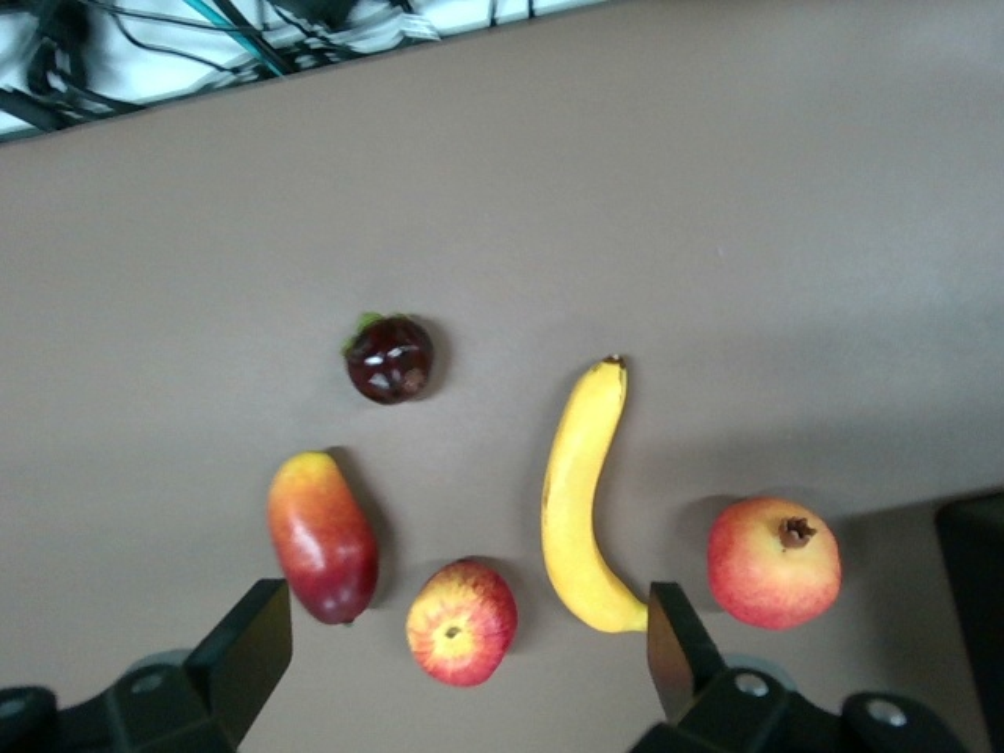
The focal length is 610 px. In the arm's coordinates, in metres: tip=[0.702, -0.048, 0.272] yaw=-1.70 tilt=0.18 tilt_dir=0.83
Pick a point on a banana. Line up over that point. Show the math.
Banana: pixel (584, 496)
Going straight down, the gripper lands at: (545, 482)
Gap right in the image ≈ 0.024 m
Gap up in the image ≈ -0.009 m
Image right, in the arm's axes = (cos(yaw), sin(yaw)) = (cos(-1.70), sin(-1.70)) = (-0.129, -0.992)
Image up, in the arm's axes = (-sin(yaw), cos(yaw)) = (0.992, -0.129)
Move = gap right × image right + gap up × image up = 0.024 × (-0.129, -0.992) + (-0.009) × (0.992, -0.129) = (-0.012, -0.023) m
Goal = tip + move = (0.702, -0.048) + (-0.012, -0.023) = (0.690, -0.071) m
Distance to move = √((-0.012)² + (-0.023)²) = 0.026 m
Lined up before moving (within 0.02 m)? 0.026 ≥ 0.02, so no
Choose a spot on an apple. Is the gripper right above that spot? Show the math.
Apple: pixel (461, 622)
Going straight down, the gripper lands at: (545, 482)
Gap right in the image ≈ -0.053 m
Gap up in the image ≈ -0.084 m
Image right, in the arm's axes = (cos(yaw), sin(yaw)) = (cos(-1.70), sin(-1.70)) = (-0.129, -0.992)
Image up, in the arm's axes = (-sin(yaw), cos(yaw)) = (0.992, -0.129)
Move = gap right × image right + gap up × image up = -0.053 × (-0.129, -0.992) + (-0.084) × (0.992, -0.129) = (-0.076, 0.063) m
Goal = tip + move = (0.702, -0.048) + (-0.076, 0.063) = (0.626, 0.015) m
Distance to move = √((-0.076)² + 0.063²) = 0.099 m
Lined up (within 0.02 m)? 0.099 ≥ 0.02, so no
